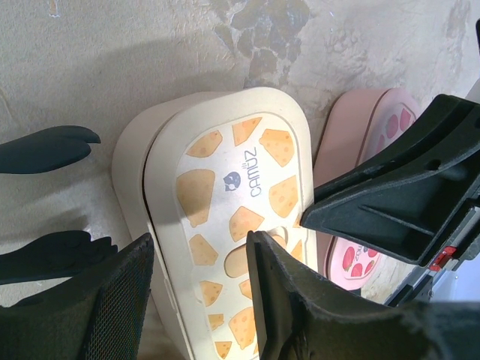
Query: Along the direction of approach, how far does the cheese-print lid @ 241,190 lie ahead of the tips?
Result: 3.1 cm
Query: Which way is the cheese-print lid @ 241,190 from the fingertips, left or right, and how far?
Result: Right: 1.8 cm
